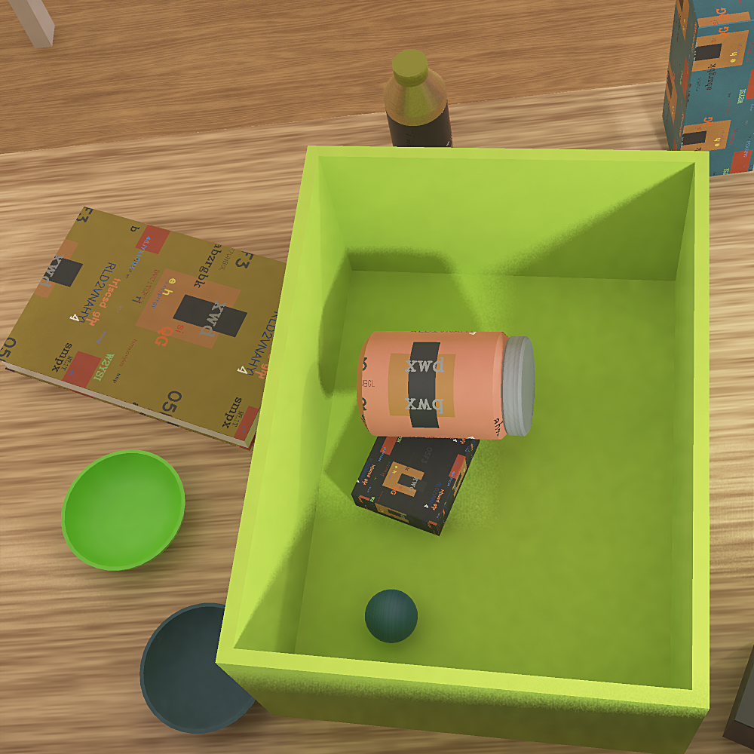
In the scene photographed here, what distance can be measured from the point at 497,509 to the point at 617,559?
101mm

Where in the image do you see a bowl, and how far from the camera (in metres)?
(191, 673), 0.917 metres

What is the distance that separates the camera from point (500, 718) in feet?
2.621

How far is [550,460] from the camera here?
3.137 feet

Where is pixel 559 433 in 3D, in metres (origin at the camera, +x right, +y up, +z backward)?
(0.147, -0.045, -0.966)

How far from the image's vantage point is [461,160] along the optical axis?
89.8cm

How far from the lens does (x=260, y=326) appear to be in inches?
40.46

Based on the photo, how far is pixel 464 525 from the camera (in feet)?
3.088

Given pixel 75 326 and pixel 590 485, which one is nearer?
pixel 590 485

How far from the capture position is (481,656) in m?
0.894

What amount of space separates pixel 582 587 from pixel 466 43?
1.515 m

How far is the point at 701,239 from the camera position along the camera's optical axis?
83.6 centimetres

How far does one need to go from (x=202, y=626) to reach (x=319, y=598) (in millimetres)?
93

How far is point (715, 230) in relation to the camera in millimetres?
1034

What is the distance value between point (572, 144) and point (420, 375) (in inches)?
13.34

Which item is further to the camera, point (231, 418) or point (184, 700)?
point (231, 418)

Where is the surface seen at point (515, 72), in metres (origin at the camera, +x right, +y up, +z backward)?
(0.251, 0.553, -2.162)

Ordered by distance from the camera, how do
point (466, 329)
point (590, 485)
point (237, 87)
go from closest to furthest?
point (590, 485) < point (466, 329) < point (237, 87)
